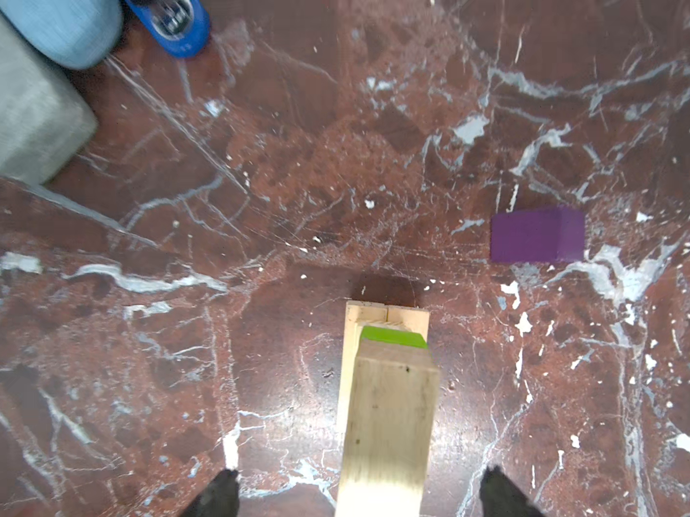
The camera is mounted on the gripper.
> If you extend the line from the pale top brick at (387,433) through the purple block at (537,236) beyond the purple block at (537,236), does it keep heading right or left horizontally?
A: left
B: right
B
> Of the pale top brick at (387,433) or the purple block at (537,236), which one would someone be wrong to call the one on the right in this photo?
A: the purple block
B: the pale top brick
B
